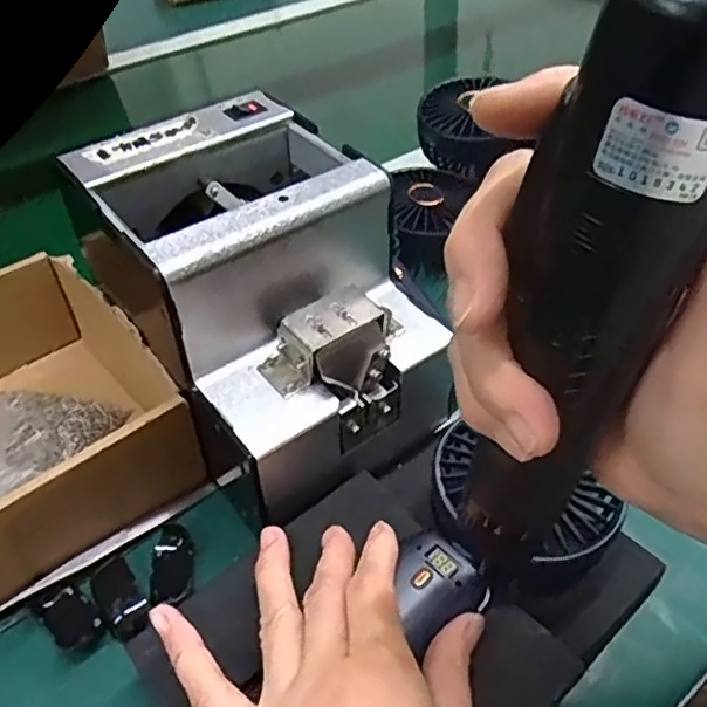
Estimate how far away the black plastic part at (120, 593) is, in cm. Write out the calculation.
Edges: (101, 565), (138, 633)
Physical span ≈ 3.8 cm
Span in pixels = √((138 − 101)² + (633 − 565)²) = 77 px
Focal length ≈ 690 px
Depth = focal length × physical span ÷ span in pixels = 690 × 3.8 ÷ 77 = 34.1 cm
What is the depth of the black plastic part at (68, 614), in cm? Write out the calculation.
Edges: (50, 590), (93, 648)
Physical span ≈ 3.4 cm
Span in pixels = √((93 − 50)² + (648 − 590)²) = 72 px
Depth = focal length × physical span ÷ span in pixels = 690 × 3.4 ÷ 72 = 32.6 cm
